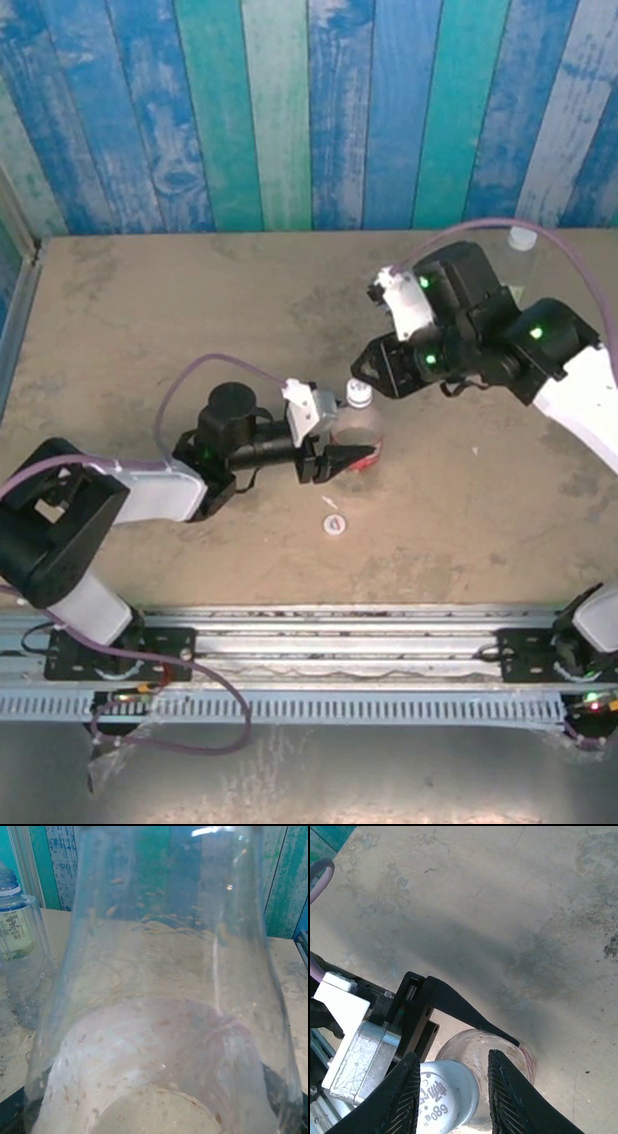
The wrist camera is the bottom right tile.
the white cap near column 445, row 1089 range from camera - 105 millimetres
sideways alignment to the white cap near column 445, row 1089 - left by 4 millimetres
the white cap near column 445, row 1089 vert. offset from the tool axis, wrist cam - down by 16 millimetres
